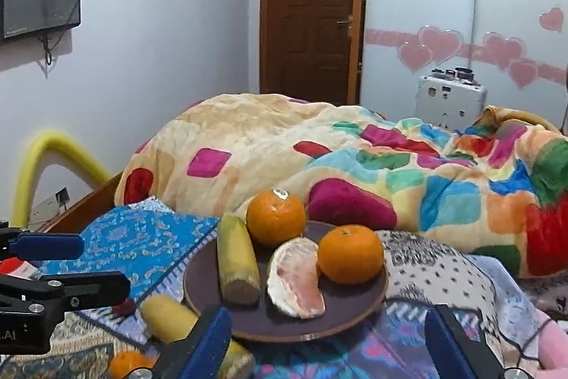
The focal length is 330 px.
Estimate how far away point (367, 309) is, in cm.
26.7
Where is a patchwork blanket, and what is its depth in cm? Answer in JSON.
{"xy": [518, 193], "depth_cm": 58.4}
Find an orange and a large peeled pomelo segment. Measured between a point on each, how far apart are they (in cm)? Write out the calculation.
Orange: at (348, 251), depth ≈ 30.0 cm
Large peeled pomelo segment: at (292, 273), depth ≈ 29.9 cm
Offset across the image ≈ 5.5 cm
Depth offset = 30.0 - 29.9 = 0.1 cm
Straight-line distance = sqrt(offset across the image^2 + depth offset^2) = sqrt(5.5^2 + 0.1^2) = 5.5 cm
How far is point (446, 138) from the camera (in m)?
1.04
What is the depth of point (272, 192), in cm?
35.8
